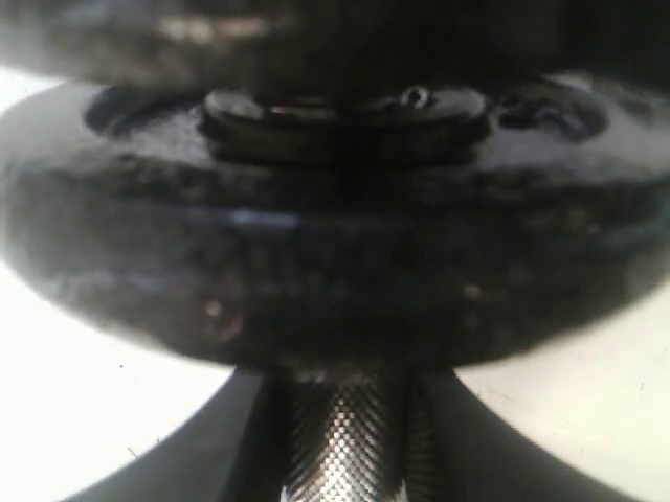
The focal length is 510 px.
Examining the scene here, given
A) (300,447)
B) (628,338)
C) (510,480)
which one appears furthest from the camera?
(628,338)

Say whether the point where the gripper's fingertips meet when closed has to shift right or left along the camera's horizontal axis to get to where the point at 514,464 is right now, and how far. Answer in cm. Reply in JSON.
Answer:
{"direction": "right", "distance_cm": 2.1}

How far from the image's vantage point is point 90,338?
0.20 metres

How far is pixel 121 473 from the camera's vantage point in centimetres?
6.5

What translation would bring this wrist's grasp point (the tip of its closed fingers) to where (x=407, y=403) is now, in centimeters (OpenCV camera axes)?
(1.1, -0.1, -2.9)

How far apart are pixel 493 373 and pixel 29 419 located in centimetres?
17.7

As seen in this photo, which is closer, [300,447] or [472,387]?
[300,447]

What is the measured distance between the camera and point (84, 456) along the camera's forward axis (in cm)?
20.1

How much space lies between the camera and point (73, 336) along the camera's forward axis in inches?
7.84

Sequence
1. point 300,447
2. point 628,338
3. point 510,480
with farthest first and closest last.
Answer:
point 628,338
point 300,447
point 510,480

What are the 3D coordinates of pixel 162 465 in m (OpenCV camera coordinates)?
(-0.022, 0.031, 0.067)

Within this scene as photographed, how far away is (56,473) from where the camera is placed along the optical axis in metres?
0.20

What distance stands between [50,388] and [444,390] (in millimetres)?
174

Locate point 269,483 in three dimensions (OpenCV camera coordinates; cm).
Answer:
(-1.0, 4.1, 8.4)

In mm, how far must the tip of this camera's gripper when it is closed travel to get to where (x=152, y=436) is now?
114

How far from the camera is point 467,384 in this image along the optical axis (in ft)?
0.59

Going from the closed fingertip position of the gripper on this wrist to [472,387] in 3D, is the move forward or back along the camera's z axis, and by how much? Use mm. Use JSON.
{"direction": "forward", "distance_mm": 60}

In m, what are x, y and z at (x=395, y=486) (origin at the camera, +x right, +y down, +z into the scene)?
(0.011, 0.046, 0.091)

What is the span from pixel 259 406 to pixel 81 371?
14.6 centimetres

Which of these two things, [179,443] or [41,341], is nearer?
[179,443]

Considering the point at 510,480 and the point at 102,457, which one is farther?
the point at 102,457

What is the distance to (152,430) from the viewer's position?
19.7 centimetres

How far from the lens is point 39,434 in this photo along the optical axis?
0.665 feet

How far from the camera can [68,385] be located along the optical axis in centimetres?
20.0

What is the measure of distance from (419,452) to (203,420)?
1.38 inches

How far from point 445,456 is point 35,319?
18.6cm

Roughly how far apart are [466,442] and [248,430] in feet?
0.10
